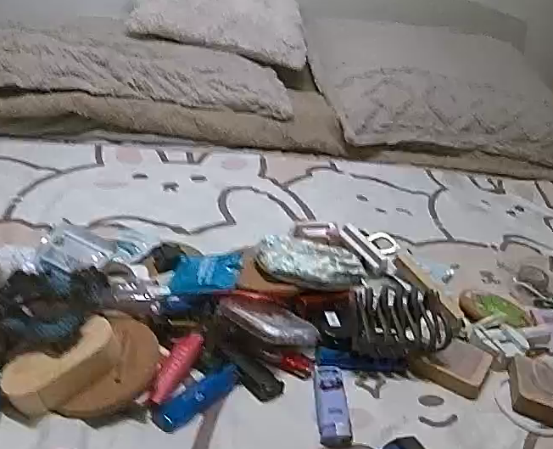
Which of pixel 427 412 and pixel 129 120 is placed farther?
pixel 129 120

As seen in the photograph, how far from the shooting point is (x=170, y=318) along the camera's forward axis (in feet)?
1.420

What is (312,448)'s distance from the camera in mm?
336

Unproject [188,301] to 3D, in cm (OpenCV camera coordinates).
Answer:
(-7.7, 6.8, 44.9)

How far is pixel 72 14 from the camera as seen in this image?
46.79 inches

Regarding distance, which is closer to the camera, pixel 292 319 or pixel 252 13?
pixel 292 319

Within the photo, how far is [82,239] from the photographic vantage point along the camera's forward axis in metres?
0.461

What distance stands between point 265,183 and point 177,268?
1.084ft

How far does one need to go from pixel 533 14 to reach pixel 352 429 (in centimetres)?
160.9

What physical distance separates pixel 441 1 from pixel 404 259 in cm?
113.8

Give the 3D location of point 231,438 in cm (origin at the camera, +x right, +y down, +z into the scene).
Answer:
(-2.7, 14.5, 33.3)

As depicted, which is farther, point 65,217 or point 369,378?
point 65,217

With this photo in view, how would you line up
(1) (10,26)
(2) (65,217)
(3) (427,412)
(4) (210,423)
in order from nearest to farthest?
1. (4) (210,423)
2. (3) (427,412)
3. (2) (65,217)
4. (1) (10,26)

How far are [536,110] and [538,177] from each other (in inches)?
6.78

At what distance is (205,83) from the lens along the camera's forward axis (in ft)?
3.141

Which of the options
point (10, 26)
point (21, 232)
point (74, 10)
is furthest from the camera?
point (74, 10)

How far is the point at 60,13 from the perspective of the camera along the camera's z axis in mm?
1180

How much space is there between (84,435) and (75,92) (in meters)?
0.704

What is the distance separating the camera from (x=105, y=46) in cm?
92.3

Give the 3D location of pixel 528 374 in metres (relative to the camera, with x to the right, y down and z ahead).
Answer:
(0.240, 0.126, 0.429)

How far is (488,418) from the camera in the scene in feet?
1.282

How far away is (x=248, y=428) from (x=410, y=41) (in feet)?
3.591

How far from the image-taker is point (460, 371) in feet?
1.399
